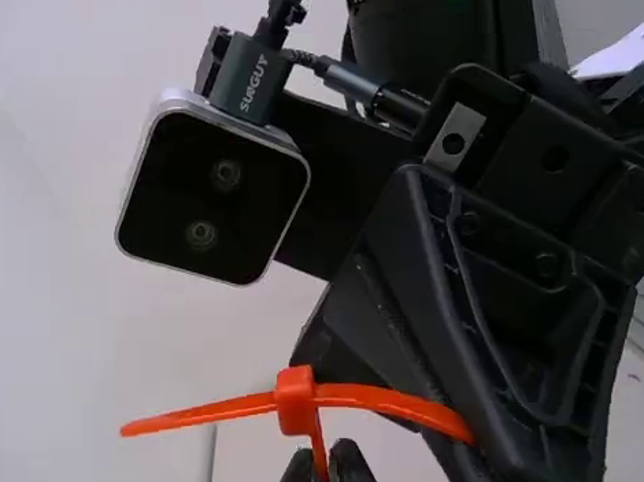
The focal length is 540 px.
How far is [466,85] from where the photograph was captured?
143 mm

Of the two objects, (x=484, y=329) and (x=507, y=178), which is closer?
(x=484, y=329)

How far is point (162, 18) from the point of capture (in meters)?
0.80

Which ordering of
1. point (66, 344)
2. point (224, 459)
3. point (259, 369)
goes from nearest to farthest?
point (66, 344)
point (224, 459)
point (259, 369)

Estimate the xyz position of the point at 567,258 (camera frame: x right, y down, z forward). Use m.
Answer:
(0.060, 0.004, 0.129)

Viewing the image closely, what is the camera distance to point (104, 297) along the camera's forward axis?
86.0 cm

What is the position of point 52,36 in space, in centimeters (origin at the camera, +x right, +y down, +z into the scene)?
(-38.9, -29.5, 79.0)

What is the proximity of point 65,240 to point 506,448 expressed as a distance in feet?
2.84

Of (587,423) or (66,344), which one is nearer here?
(587,423)

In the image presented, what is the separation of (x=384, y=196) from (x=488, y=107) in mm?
37

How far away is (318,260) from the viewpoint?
0.17m

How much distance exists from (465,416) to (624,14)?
0.97 meters

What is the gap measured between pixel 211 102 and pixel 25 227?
0.71 metres

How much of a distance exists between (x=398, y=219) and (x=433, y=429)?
5.5 cm

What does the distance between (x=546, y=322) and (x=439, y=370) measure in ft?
0.15

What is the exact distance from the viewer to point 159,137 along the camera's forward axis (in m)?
0.13

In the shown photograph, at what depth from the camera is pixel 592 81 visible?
26.9cm

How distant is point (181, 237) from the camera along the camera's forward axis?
14.2 centimetres

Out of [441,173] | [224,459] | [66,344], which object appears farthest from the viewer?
[224,459]

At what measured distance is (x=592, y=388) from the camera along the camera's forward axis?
0.318 ft

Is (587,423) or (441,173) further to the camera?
(441,173)

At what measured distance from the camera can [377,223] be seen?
0.14 metres

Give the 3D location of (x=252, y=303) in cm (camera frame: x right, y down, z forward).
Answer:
(-12.5, 11.4, 96.5)
